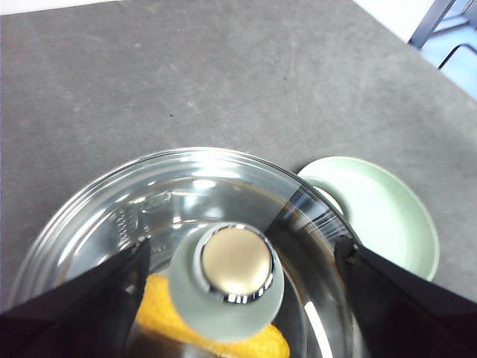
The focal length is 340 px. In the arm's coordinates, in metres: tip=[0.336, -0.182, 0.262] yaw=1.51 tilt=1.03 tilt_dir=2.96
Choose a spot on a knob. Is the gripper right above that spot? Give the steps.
Knob: pixel (234, 280)
Going straight down, the gripper lands at: (218, 323)
Error right in the image ≈ 0.005 m
Error up in the image ≈ 0.015 m
Image right, in the arm's axes = (cos(yaw), sin(yaw)) = (cos(1.51), sin(1.51)) = (0.061, 0.998)
Image up, in the arm's axes = (-sin(yaw), cos(yaw)) = (-0.998, 0.061)
Move = error right × image right + error up × image up = 0.005 × (0.061, 0.998) + 0.015 × (-0.998, 0.061) = (-0.015, 0.006) m
Goal = tip + move = (0.336, -0.182) + (-0.015, 0.006) = (0.321, -0.176) m
Distance to move = √((-0.015)² + 0.006²) = 0.016 m
Lined up (within 0.02 m)? 0.016 < 0.02, so yes
